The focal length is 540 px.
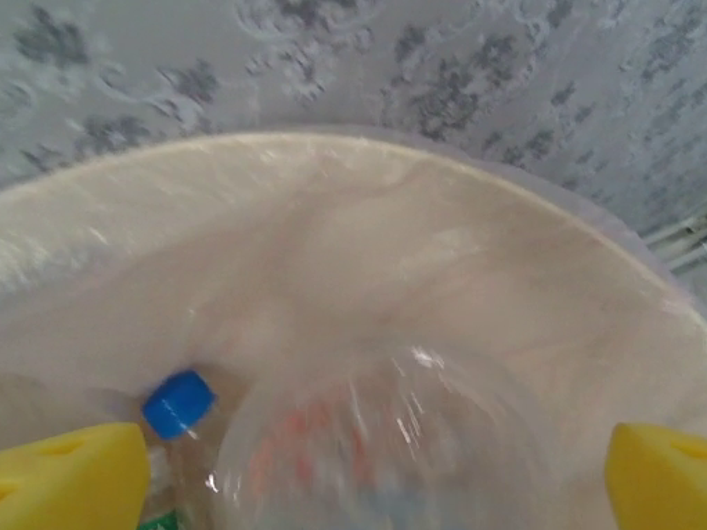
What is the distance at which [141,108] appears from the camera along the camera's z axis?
12.9 centimetres

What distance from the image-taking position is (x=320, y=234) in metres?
0.185

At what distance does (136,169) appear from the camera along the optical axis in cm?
13.9

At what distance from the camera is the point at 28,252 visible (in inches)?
5.51

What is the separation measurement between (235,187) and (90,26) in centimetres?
5.8

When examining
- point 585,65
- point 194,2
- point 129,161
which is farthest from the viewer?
point 585,65

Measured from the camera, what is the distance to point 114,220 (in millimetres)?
150

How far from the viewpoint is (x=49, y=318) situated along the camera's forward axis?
0.163 m

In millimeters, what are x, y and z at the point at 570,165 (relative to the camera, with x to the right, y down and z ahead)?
(119, -55, 293)

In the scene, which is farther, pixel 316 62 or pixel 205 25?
pixel 316 62

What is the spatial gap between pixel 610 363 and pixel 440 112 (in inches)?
3.98

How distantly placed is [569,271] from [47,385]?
0.577 ft

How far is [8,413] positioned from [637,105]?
29.5cm

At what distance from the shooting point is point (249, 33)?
123mm

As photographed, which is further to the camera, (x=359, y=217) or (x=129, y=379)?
(x=129, y=379)

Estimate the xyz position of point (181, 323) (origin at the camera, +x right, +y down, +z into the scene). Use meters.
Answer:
(-0.066, 0.022, 0.210)

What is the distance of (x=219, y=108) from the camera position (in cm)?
14.0

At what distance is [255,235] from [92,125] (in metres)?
0.064

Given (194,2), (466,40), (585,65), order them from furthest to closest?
(585,65), (466,40), (194,2)

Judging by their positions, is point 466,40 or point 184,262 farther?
point 184,262

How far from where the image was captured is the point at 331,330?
0.226 metres

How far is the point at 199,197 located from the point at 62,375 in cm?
8.7

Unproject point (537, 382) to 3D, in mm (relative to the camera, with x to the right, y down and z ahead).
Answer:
(69, 44, 202)
